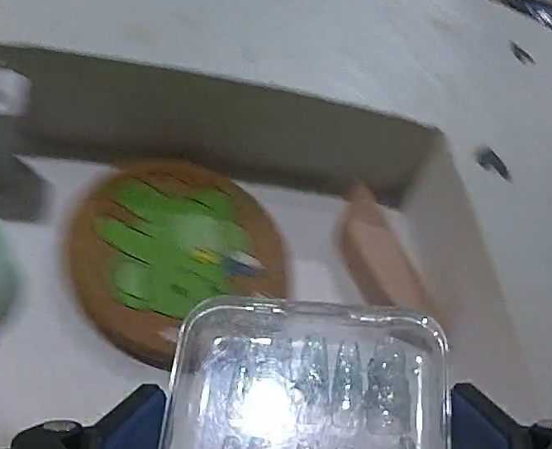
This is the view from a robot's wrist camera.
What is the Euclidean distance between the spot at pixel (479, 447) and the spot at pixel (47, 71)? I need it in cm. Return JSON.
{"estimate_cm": 21.5}
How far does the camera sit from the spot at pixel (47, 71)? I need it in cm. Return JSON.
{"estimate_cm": 24.0}
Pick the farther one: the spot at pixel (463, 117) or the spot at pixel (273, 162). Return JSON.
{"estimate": "spot at pixel (463, 117)"}
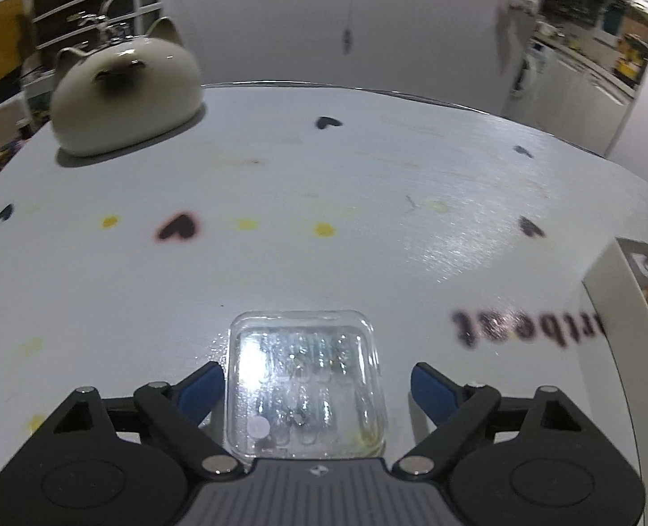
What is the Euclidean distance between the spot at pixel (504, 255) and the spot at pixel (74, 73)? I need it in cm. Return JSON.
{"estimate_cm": 41.3}
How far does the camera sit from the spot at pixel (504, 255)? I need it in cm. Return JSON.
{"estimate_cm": 23.0}
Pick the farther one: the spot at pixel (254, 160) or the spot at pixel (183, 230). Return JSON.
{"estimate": "spot at pixel (254, 160)"}
